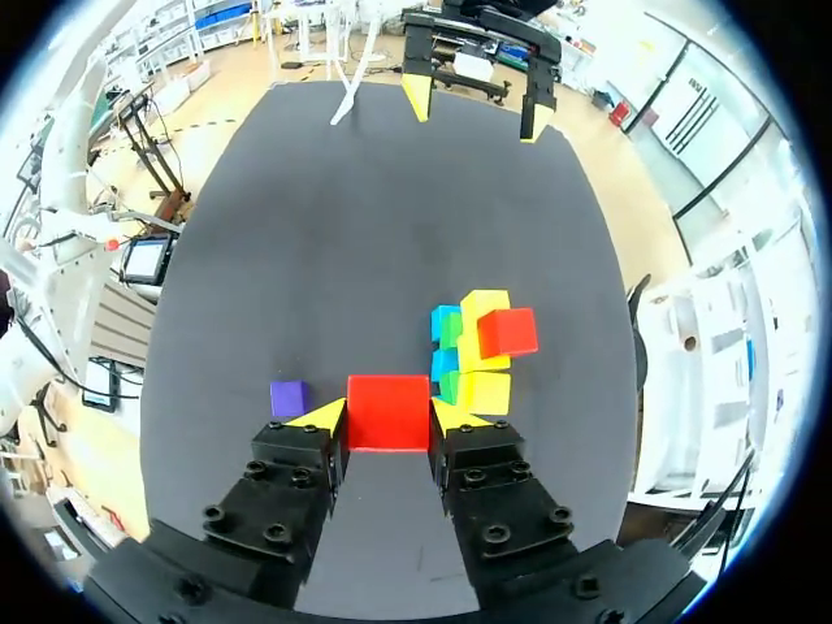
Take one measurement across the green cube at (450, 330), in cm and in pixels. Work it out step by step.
Actual span ≈ 2.9 cm
Opposite edges: (449, 347), (453, 312)
Apparent span = √((453 − 449)² + (347 − 312)²) = 35 px
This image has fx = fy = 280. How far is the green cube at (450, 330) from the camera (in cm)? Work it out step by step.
Depth = focal length × actual span ÷ apparent span = 280 × 2.9 ÷ 35 = 23.2 cm
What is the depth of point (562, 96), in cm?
232.1
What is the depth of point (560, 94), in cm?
235.3
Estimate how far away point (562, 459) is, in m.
0.247
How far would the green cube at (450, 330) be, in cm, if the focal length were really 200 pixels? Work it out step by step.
Depth = focal length × actual span ÷ apparent span = 200 × 2.9 ÷ 35 = 16.6 cm
